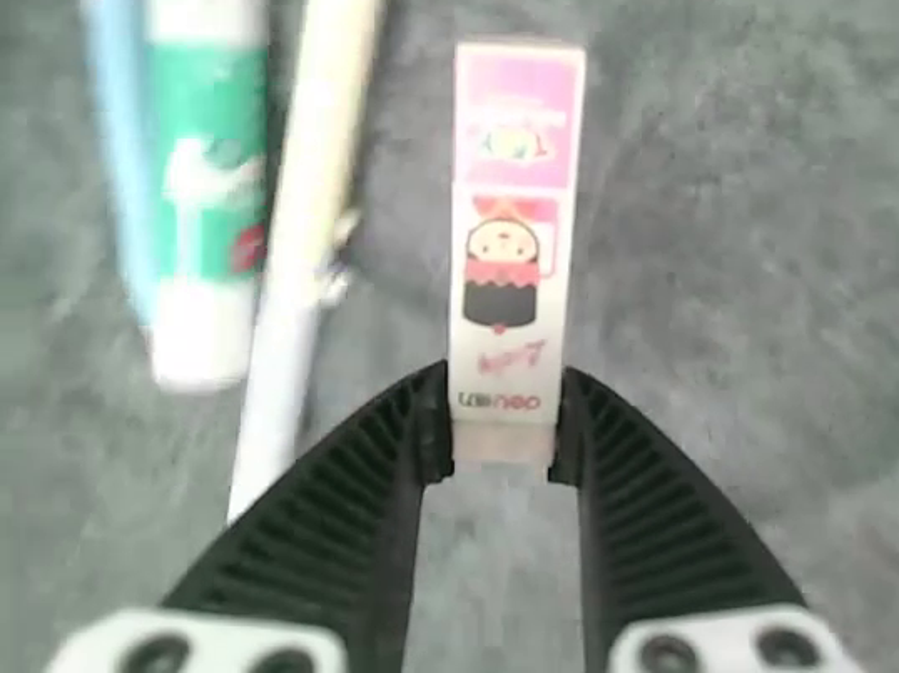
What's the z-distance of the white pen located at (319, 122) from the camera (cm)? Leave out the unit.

15.3

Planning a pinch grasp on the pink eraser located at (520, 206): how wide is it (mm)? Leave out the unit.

19

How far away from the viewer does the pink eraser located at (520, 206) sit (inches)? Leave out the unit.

4.5

